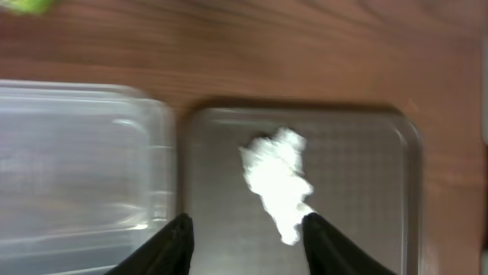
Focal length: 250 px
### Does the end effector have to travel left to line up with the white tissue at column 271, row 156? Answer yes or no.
No.

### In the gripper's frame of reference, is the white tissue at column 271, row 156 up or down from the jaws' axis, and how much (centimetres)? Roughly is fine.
Move the gripper 6 centimetres down.

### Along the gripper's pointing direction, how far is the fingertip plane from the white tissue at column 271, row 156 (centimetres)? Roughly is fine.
Around 16 centimetres to go.

